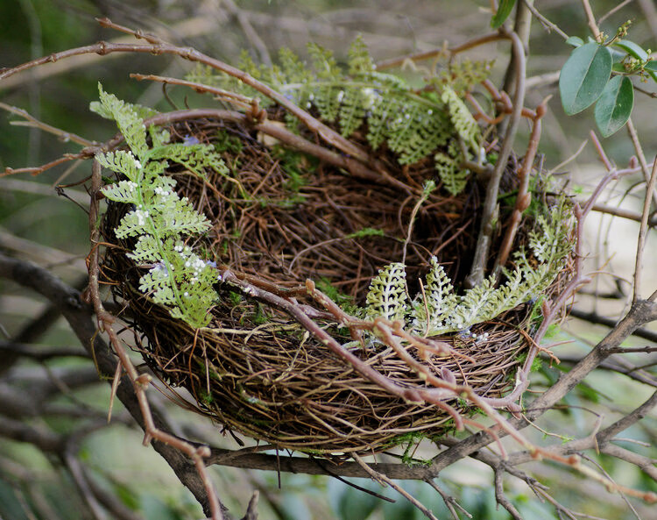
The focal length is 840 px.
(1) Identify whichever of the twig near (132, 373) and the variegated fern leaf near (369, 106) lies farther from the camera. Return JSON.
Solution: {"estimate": "variegated fern leaf"}
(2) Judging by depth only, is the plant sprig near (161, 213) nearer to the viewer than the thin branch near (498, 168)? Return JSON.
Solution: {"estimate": true}
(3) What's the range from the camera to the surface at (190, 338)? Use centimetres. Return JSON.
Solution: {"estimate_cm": 24.4}
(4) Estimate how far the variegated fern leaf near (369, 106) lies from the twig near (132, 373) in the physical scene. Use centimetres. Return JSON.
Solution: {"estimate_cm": 14.4}
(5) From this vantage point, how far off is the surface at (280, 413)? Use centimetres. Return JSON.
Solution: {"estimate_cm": 24.0}
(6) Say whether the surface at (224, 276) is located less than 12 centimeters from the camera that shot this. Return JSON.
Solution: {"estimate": false}
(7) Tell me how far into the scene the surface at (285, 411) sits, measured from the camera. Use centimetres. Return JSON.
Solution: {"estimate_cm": 23.9}
